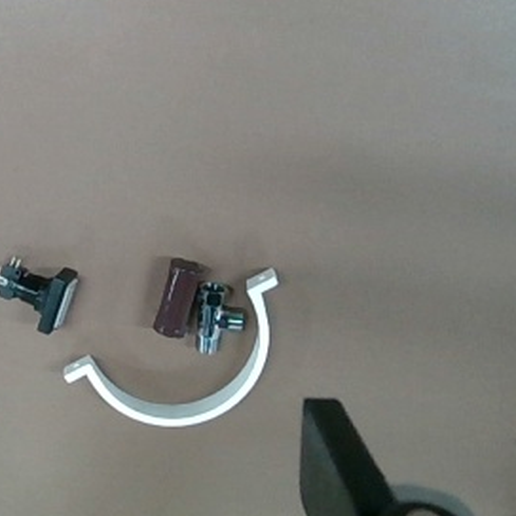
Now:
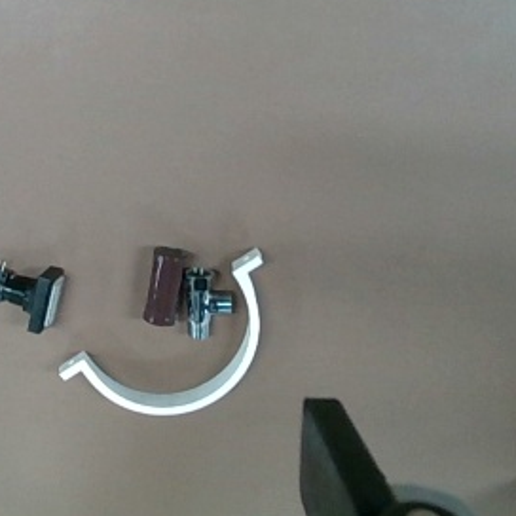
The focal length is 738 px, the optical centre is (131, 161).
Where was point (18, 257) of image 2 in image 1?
[32, 255]
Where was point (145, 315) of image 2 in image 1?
[155, 325]
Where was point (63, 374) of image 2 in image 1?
[67, 377]
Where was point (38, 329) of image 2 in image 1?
[48, 329]
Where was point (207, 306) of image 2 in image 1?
[218, 321]
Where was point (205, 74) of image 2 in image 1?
[239, 91]
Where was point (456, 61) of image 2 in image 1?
[487, 101]
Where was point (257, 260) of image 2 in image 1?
[272, 281]
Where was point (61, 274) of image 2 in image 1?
[75, 276]
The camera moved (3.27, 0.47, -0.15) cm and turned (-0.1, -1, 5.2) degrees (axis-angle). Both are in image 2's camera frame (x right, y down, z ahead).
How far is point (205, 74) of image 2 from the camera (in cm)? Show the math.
In image 1: (239, 91)
Lens distortion: small
Corrected for the turn = (239, 91) rotated by (0.1, 1, -5.2) degrees = (245, 79)
Shift in x = 245 - 205 = 40 px
Pixels from centre = 245 - 131 = 114 px
Depth = (focal length · move right - pixels from centre · move ahead) / shift = (738 · 3.27 - 114 · (-0.15)) / 40 = (2413.26 - (-17.1)) / 40 = 2430.36 / 40 = 60.8 cm
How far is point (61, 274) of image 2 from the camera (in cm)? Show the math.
In image 1: (75, 276)
Lens distortion: small
Corrected for the turn = (75, 276) rotated by (0.1, 1, -5.2) degrees = (99, 279)
Shift in x = 99 - 61 = 38 px
Pixels from centre = 99 - 131 = -32 px
Depth = (focal length · move right - pixels from centre · move ahead) / shift = (738 · 3.27 - (-32) · (-0.15)) / 38 = (2413.26 - 4.8) / 38 = 2408.46 / 38 = 63.4 cm
